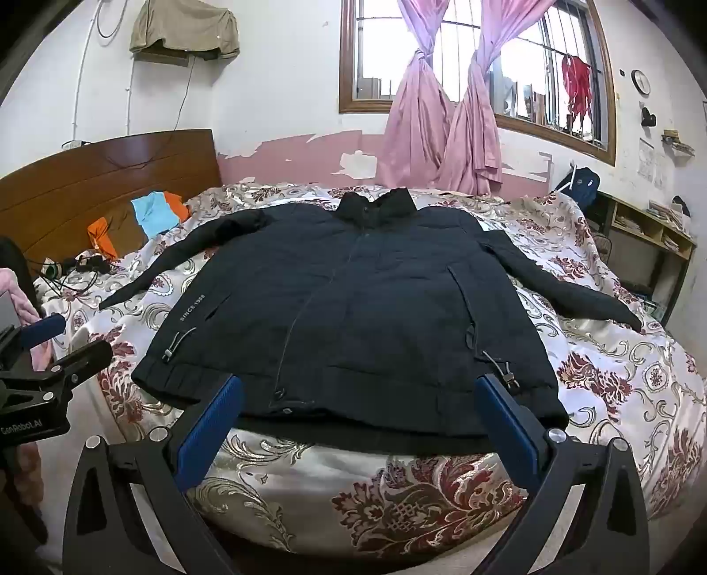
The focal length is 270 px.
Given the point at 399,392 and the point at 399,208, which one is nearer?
the point at 399,392

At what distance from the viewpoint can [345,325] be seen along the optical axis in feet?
0.866

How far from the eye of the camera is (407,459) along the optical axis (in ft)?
0.695

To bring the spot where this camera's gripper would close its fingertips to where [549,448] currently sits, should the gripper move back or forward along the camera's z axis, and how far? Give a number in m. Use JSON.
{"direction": "back", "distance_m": 0.075}

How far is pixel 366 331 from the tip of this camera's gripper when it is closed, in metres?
0.120

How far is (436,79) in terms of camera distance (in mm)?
1048

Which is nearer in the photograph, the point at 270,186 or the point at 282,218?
the point at 282,218

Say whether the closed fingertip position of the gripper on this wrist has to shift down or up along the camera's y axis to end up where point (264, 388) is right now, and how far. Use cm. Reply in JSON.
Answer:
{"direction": "down", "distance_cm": 4.4}

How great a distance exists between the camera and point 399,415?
7.70 inches

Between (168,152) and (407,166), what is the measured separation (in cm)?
130.6

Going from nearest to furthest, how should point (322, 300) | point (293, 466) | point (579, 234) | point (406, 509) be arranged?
point (406, 509), point (293, 466), point (322, 300), point (579, 234)

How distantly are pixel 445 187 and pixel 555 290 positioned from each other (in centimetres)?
103.7

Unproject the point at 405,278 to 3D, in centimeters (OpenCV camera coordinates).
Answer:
(6.5, -2.6, 34.8)

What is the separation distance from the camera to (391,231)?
616 mm

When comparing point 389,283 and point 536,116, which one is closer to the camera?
point 389,283

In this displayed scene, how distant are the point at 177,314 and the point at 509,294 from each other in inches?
18.86

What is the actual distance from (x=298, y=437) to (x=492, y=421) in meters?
0.192

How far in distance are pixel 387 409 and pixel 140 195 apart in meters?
1.389

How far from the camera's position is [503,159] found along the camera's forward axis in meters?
1.184

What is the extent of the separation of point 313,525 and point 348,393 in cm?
14.8

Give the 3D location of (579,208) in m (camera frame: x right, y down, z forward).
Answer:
(1.058, -0.422, 0.900)

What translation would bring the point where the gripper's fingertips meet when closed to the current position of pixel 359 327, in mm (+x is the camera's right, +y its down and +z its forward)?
(3, -10, 127)

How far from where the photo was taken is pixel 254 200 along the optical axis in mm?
1256

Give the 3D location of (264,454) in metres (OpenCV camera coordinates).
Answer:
(-0.091, 0.155, 0.230)

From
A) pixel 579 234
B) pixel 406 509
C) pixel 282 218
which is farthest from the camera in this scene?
pixel 579 234

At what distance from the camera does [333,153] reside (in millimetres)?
1395

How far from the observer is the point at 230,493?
0.678 ft
